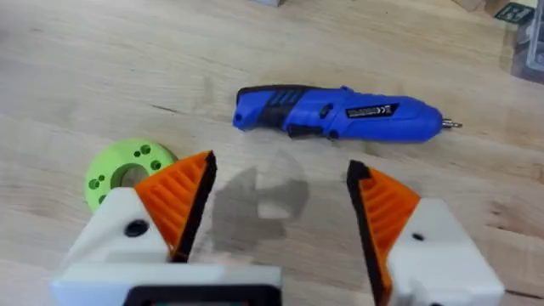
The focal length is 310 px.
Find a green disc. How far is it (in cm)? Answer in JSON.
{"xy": [133, 152], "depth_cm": 30.5}
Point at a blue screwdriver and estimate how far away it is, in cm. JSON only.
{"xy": [307, 110], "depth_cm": 29.5}
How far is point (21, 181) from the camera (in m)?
0.318
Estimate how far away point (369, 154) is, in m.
0.328
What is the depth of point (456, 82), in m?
0.344
